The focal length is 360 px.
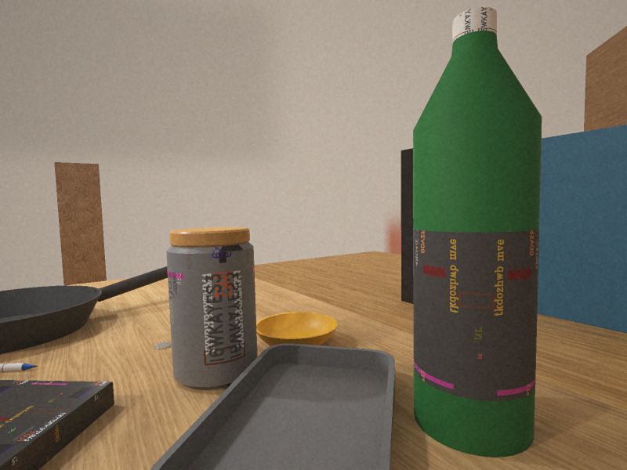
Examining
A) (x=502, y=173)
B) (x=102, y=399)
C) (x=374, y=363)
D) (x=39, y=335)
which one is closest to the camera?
(x=502, y=173)

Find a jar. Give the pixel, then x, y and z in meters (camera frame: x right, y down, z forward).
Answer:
(212, 305), at (-0.095, 0.066, 0.338)

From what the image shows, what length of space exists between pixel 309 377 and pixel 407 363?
0.112 m

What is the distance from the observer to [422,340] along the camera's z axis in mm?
273

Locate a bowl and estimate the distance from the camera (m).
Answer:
(296, 328), 0.496 m

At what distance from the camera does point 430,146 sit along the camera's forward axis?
0.834 feet

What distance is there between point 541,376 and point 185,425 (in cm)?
192.6

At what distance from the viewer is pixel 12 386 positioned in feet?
1.046

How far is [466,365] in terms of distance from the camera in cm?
24.7

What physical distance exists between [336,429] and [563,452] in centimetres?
15.8

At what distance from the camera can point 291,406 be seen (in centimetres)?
31.1

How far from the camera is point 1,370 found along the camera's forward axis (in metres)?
0.396

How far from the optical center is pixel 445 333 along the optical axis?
9.99 inches

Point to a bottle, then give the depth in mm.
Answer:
(476, 250), 239 mm

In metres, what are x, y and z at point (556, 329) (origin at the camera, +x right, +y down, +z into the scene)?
(1.582, 0.614, 2.342)

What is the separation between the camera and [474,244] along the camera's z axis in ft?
0.784

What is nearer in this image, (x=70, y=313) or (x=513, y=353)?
(x=513, y=353)

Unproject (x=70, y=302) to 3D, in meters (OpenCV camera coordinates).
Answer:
(-0.421, 0.118, 0.625)

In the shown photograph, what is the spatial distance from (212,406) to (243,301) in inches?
4.09

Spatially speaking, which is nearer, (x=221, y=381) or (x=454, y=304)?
(x=454, y=304)
